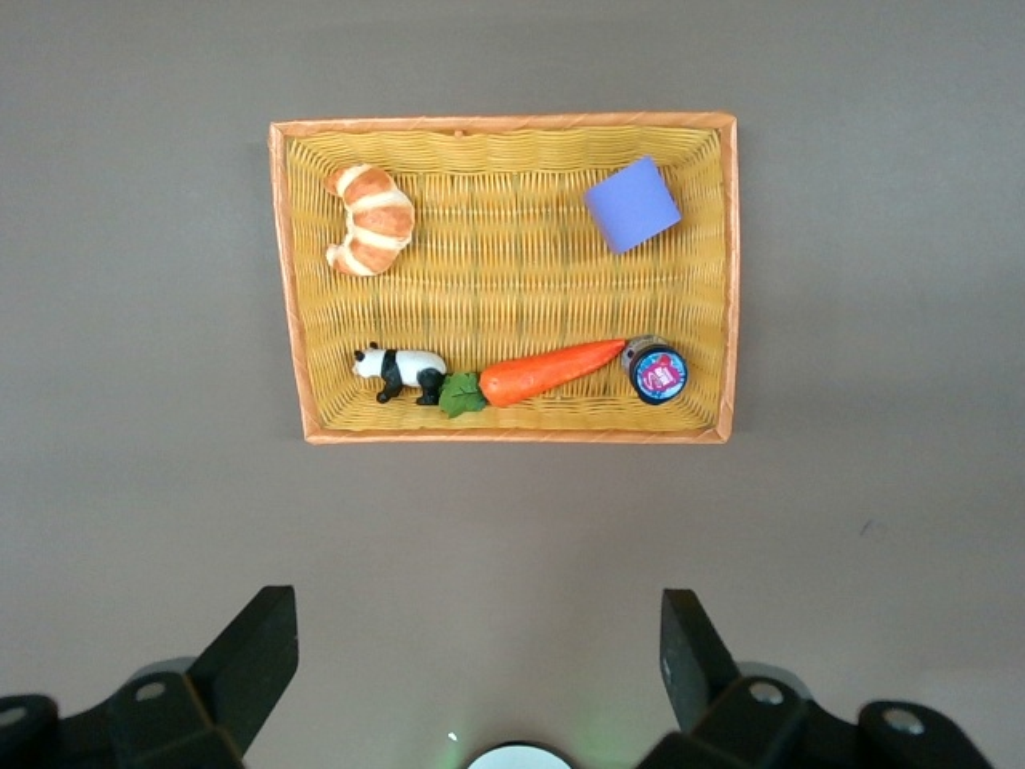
Is the basket at pixel (506, 273)'s width under 20 cm? Return JSON.
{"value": false}

How long do you think the basket at pixel (506, 273) is (cm)? Return JSON.
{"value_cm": 39.7}

Along the viewing direction, how far away is the basket at pixel (506, 273) (cm)? Return JSON.
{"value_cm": 60.0}

